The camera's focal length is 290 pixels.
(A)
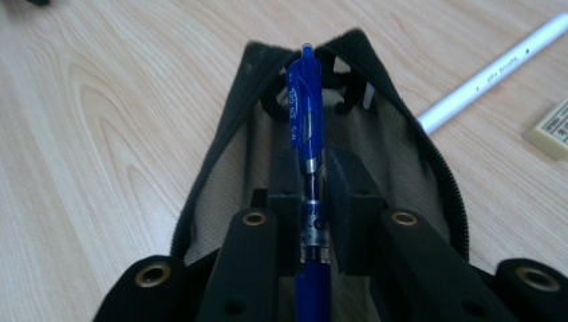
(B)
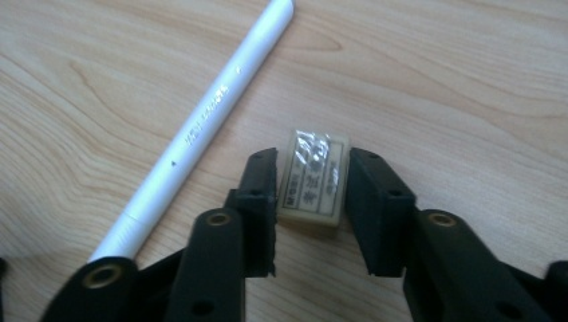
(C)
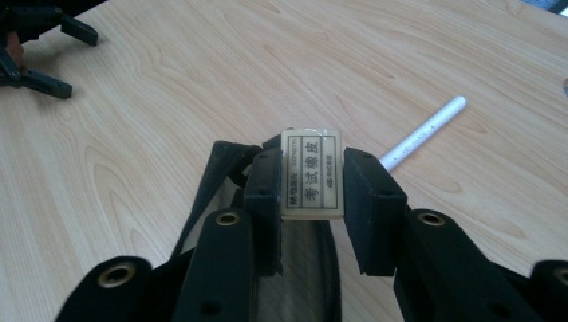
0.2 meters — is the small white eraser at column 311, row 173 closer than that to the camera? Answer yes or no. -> Yes
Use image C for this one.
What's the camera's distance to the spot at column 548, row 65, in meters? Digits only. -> 0.284
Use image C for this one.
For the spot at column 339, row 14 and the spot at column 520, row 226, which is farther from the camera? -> spot at column 339, row 14
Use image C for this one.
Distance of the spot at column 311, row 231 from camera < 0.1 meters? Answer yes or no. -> No
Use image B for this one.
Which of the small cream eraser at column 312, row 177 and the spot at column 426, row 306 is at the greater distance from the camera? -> small cream eraser at column 312, row 177
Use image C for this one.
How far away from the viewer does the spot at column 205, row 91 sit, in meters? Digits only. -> 0.319
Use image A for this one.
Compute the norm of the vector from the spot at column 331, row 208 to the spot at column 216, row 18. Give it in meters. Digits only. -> 0.215
